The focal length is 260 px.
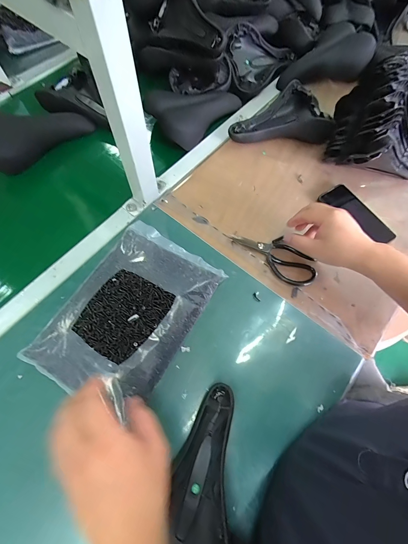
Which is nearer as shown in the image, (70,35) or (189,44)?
(70,35)

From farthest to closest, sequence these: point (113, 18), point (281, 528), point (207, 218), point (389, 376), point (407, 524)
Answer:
point (389, 376) > point (207, 218) > point (113, 18) > point (281, 528) > point (407, 524)

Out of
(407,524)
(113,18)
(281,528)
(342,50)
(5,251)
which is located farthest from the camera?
(5,251)

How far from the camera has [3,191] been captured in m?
0.81

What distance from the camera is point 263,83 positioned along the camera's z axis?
0.69 metres

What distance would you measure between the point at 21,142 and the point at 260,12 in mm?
699

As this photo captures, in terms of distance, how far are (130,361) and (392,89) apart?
674mm

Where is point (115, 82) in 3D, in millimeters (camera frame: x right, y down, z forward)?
(-109, -236, 321)

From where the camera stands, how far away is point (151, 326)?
0.42 meters

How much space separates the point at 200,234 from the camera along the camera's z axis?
1.745 feet

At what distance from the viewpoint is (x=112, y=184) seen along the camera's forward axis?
86.8cm

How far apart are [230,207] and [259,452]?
0.45m

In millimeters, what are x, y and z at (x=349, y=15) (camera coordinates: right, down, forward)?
(443, -780, 785)

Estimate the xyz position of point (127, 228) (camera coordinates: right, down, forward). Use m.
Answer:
(-0.152, -0.087, 0.517)

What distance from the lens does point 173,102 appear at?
57.7 centimetres

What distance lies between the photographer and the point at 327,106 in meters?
0.76

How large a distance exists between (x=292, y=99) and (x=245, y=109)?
0.386 ft

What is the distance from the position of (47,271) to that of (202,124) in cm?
48.1

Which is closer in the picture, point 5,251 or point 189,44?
point 189,44

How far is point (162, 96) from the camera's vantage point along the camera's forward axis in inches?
22.89

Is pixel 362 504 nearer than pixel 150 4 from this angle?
Yes

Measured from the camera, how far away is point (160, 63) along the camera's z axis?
0.69m

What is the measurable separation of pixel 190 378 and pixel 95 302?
0.655 feet
